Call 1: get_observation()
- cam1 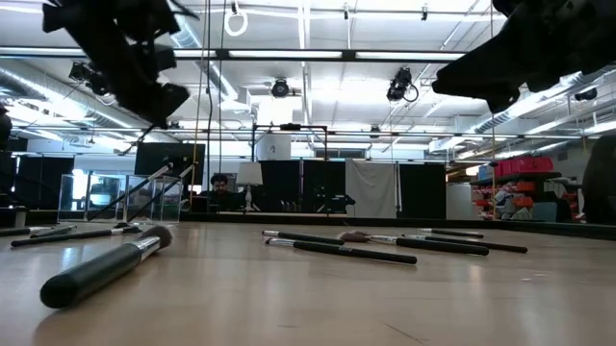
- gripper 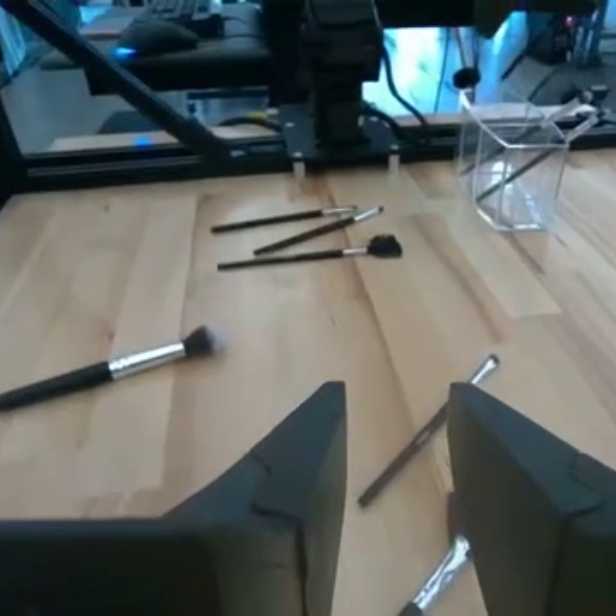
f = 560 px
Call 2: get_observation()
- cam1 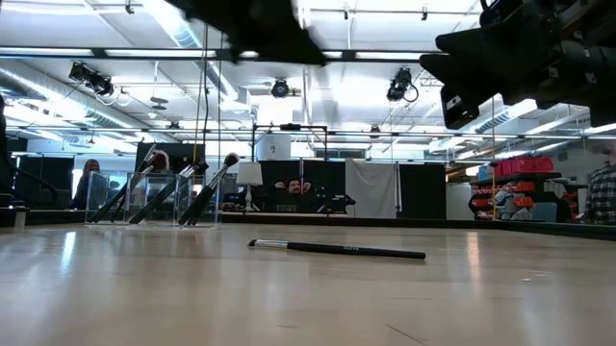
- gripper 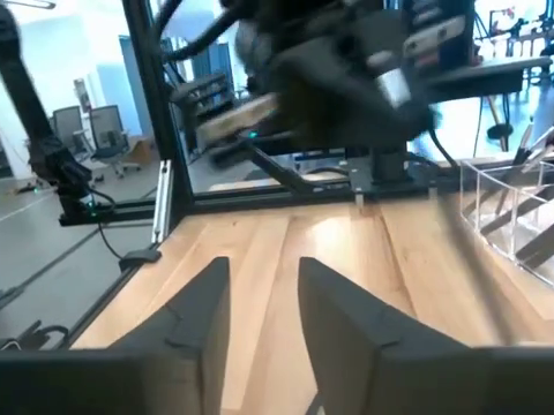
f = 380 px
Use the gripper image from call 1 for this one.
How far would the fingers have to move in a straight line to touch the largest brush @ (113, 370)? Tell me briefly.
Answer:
Estimated at 28.4 cm.
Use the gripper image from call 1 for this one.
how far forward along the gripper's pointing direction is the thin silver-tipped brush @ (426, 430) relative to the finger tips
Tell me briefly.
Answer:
Looks like 17.2 cm.
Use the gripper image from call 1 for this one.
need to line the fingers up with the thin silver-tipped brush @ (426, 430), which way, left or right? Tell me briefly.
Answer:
Confirmed: right.
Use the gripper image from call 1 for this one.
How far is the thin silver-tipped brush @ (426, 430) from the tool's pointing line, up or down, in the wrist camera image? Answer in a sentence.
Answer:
It's 11.5 cm down.
